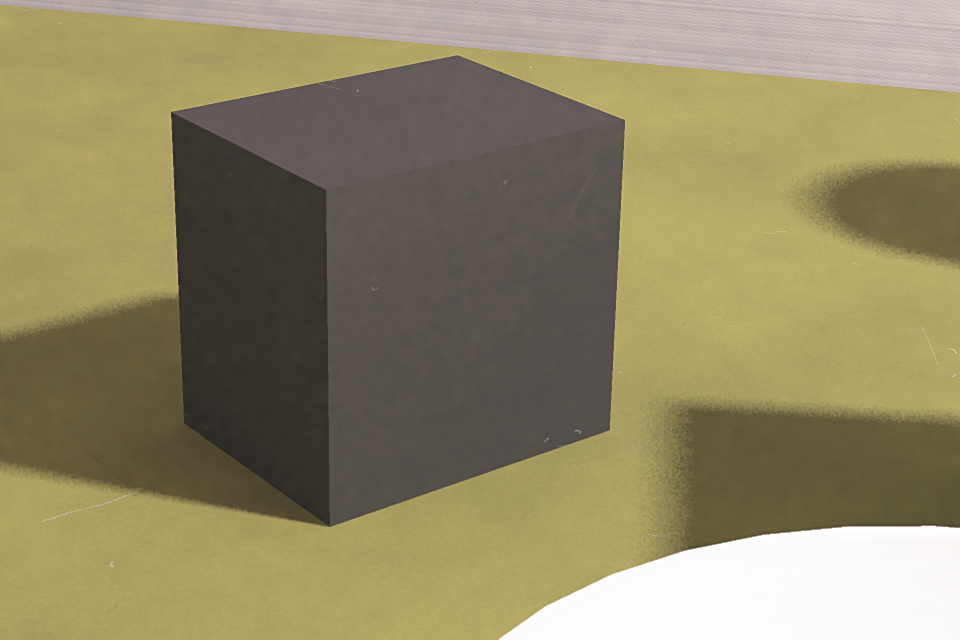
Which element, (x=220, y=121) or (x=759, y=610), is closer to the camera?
(x=759, y=610)

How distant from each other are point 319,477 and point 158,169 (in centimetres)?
19.7

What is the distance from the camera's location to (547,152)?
37.5cm

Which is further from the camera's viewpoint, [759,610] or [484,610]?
[484,610]

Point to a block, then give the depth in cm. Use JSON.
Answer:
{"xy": [396, 279], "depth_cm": 36.3}

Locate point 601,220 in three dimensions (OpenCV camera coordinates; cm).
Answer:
(2.3, -1.9, 38.9)

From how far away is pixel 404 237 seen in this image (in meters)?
0.361

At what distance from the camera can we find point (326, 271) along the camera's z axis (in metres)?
0.353

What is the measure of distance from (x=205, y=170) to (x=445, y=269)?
0.160 feet

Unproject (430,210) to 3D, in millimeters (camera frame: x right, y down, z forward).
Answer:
(-9, -19, 362)

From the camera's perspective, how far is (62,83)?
2.017 ft

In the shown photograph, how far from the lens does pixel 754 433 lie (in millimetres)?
410

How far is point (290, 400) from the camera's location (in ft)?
1.224

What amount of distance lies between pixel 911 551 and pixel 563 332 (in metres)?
0.109

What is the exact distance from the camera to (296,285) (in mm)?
362

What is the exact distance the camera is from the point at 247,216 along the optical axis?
0.370m

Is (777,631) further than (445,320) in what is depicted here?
No

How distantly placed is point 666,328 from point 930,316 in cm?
6.1
